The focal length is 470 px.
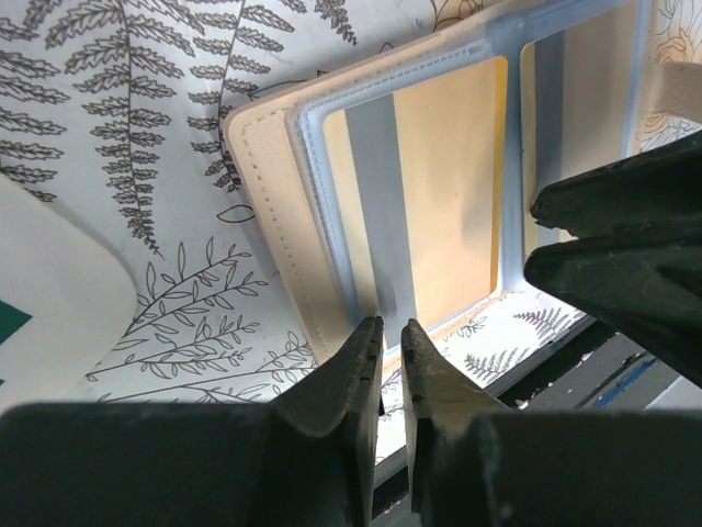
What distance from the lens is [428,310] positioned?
0.518ft

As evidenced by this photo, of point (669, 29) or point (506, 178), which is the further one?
point (669, 29)

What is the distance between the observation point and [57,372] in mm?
111

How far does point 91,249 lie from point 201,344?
37 mm

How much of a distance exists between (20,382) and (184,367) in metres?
0.03

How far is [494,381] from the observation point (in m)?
0.22

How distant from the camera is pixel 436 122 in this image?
126 millimetres

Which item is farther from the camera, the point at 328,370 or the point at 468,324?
the point at 468,324

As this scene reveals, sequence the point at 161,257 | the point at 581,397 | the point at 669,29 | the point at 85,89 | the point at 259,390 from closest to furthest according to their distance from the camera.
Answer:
1. the point at 85,89
2. the point at 161,257
3. the point at 259,390
4. the point at 669,29
5. the point at 581,397

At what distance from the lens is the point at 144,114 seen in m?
0.10

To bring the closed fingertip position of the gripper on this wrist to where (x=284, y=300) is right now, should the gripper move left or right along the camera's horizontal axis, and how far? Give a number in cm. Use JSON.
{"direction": "left", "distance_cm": 3.1}

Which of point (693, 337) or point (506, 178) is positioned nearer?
point (693, 337)

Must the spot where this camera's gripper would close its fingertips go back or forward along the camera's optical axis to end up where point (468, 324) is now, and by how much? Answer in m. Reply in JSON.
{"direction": "forward", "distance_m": 0.037}

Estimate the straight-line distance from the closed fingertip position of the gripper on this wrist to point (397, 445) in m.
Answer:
0.07

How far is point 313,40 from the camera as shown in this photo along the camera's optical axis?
4.25 inches

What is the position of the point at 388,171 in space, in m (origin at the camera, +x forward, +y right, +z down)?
(0.125, 0.010, -0.024)

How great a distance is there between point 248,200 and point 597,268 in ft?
0.30

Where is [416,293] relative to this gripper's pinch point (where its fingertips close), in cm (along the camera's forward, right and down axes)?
(0.2, 0.9, -1.1)

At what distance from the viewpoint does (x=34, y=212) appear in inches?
3.76

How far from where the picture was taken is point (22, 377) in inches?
4.24

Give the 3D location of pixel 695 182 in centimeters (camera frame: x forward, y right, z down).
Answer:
(12.4, 9.8, -2.3)

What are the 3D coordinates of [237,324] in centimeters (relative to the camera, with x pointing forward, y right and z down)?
(13.1, -3.0, 1.7)

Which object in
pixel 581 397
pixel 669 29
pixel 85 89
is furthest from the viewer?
pixel 581 397

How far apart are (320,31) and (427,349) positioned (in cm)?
7.7

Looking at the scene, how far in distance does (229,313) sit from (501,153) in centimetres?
9.3

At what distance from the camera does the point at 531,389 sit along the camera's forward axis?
0.795ft

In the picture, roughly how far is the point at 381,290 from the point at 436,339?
45 mm
